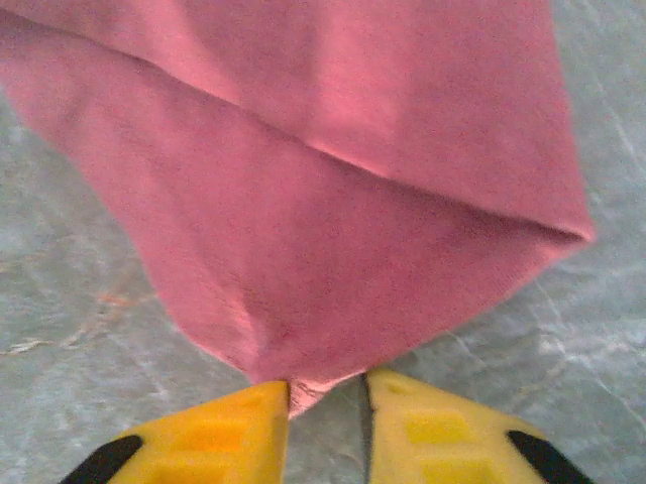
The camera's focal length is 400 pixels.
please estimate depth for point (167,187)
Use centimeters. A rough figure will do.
about 10 centimeters

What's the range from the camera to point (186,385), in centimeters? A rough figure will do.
about 12 centimeters

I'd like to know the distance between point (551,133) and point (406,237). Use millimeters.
about 36 millimeters

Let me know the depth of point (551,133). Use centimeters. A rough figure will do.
about 8 centimeters

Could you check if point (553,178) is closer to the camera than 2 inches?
no

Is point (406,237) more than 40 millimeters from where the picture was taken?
yes

